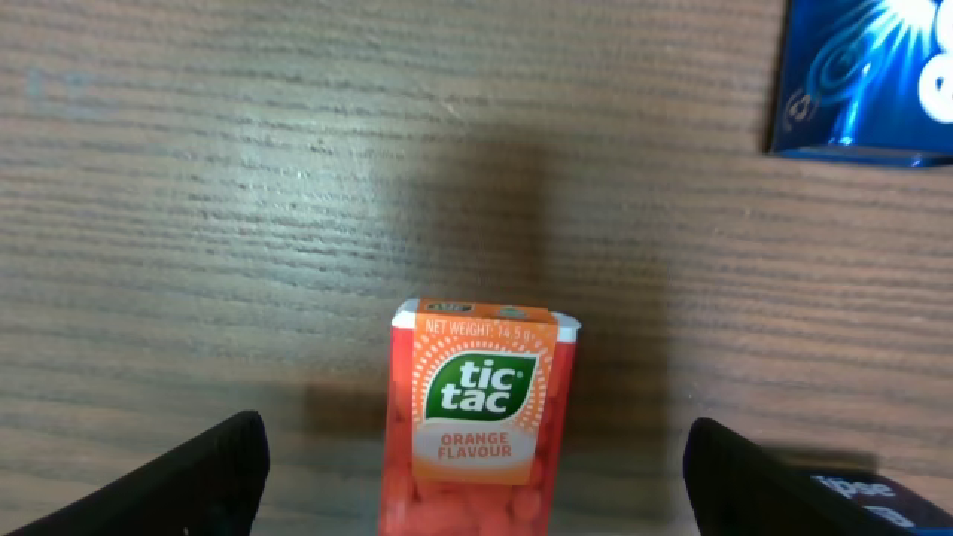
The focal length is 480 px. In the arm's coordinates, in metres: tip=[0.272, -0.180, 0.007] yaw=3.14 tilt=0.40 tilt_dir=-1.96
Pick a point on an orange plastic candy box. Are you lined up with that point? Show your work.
Orange plastic candy box: pixel (480, 393)
Spot straight below the gripper: (467, 447)
Gap right in the image ≈ 0.001 m
Gap up in the image ≈ 0.014 m
Image right, in the arm's axes = (cos(yaw), sin(yaw)) = (cos(3.14), sin(3.14)) = (-1.000, 0.002)
Image up, in the arm's axes = (-sin(yaw), cos(yaw)) = (-0.002, -1.000)
Move = gap right · image right + gap up · image up = 0.001 · (-1.000, 0.002) + 0.014 · (-0.002, -1.000) = (-0.001, -0.014) m
New position = tip + move = (0.272, -0.180) + (-0.001, -0.014) = (0.271, -0.194) m
Length of the move = √((-0.001)² + (-0.014)²) = 0.014 m
Lined up (within 0.02 m)? 0.014 < 0.02, so yes
